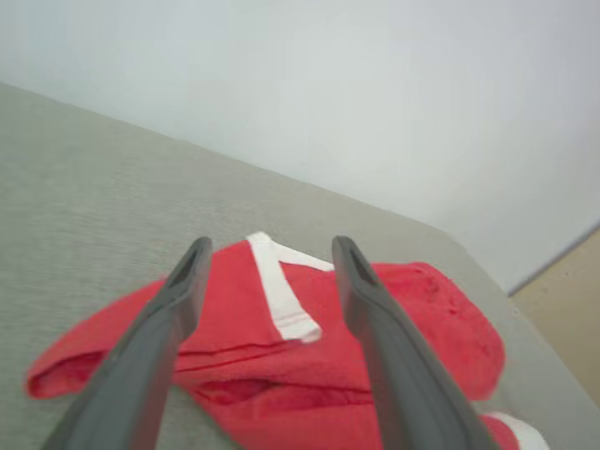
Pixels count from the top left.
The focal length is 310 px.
So how far away from us is point (27, 420) in this picture in cm? Round it.
11
Could you estimate how far point (72, 60) is from the camera in cm? Round it.
43
Which of point (143, 240) and point (342, 133) is at the greater distance from the camera?
point (342, 133)
For point (48, 129) and point (330, 44), which is farther from the camera?
point (330, 44)
is point (411, 26) closer than 120 centimeters to the camera
Yes or no?
Yes.
Please determine how far apart point (143, 240) and point (27, 420) are. I need it in cm. Round it.
13
Estimate how far point (342, 133) lies from point (330, 44) in the physical scene. I need it in cm. Round it.
16
